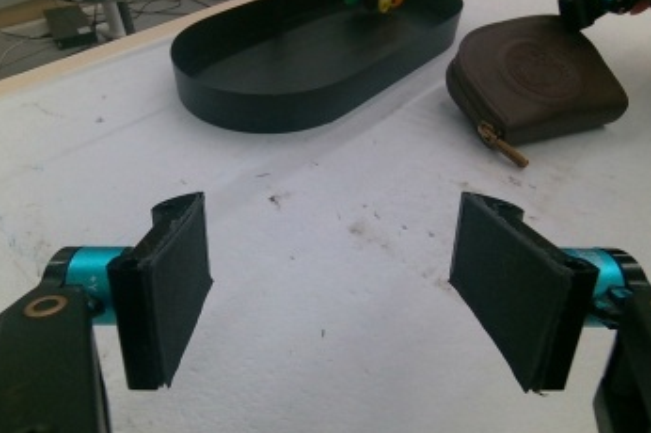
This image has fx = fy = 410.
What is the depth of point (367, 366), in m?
0.17
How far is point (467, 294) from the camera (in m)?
0.11
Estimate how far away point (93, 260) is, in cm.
8.1
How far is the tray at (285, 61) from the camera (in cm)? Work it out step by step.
Physical size ≈ 20.5 cm
Edges: (174, 62), (424, 62)
Size in the image = 424 - 174 = 250 px
Depth = focal length · physical size / size in the image = 410 · 20.5 / 250 = 33.6 cm
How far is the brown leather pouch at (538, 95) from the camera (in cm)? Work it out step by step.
Physical size ≈ 9.1 cm
Edges: (501, 23), (558, 135)
Size in the image = √((558 - 501)² + (135 - 23)²) = 126 px
Depth = focal length · physical size / size in the image = 410 · 9.1 / 126 = 29.6 cm
